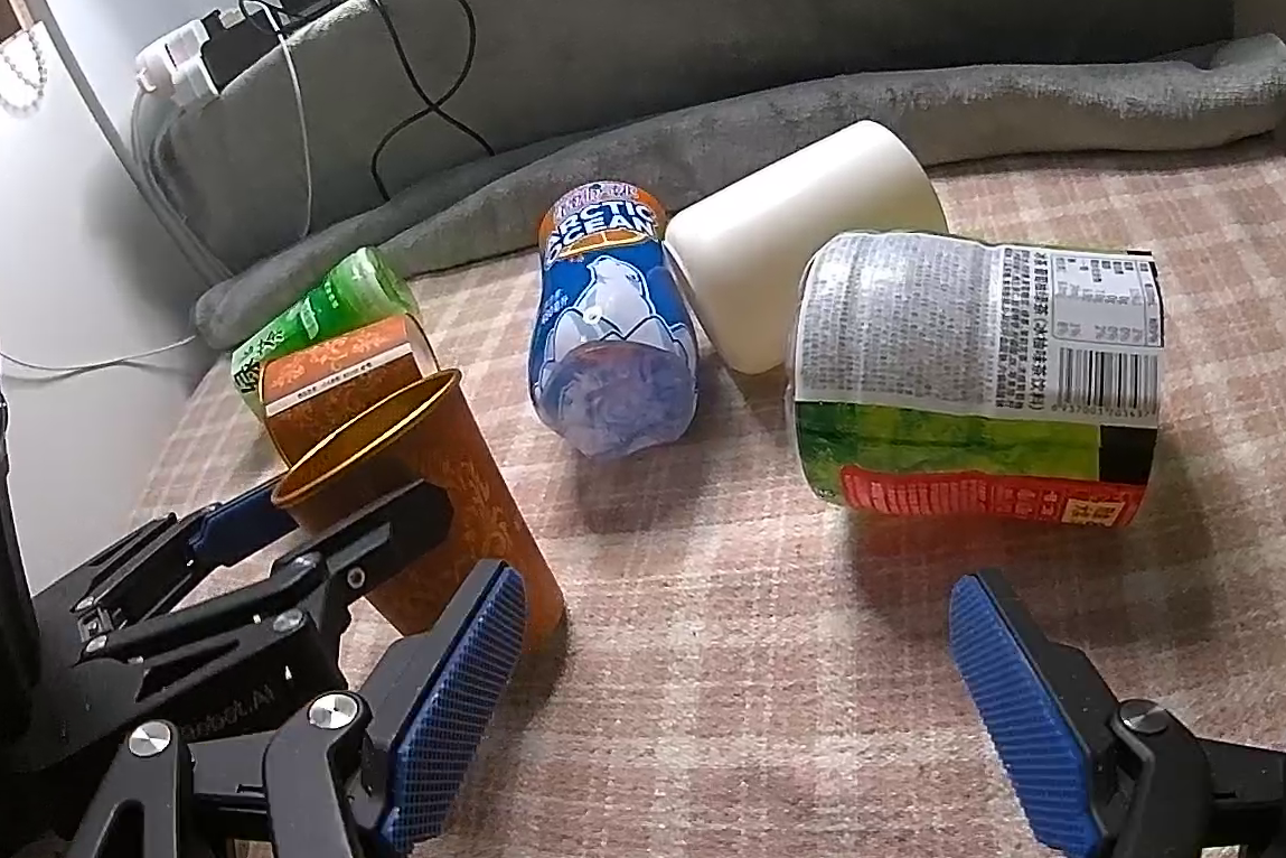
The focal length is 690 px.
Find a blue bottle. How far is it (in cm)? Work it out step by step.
Location: (612, 351)
Edge pixels: (536, 320), (690, 320)
Span in pixels = 690 - 536 = 154 px
Physical span ≈ 5.6 cm
Distance from the camera = focal length · physical span / span in pixels = 690 · 5.6 / 154 = 25.1 cm
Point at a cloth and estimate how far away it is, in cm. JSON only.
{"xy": [737, 851], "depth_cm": 15.4}
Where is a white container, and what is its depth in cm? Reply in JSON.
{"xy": [742, 244], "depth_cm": 23.6}
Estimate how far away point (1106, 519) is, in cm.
16.3
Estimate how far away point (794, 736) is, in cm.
17.4
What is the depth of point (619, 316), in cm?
23.2
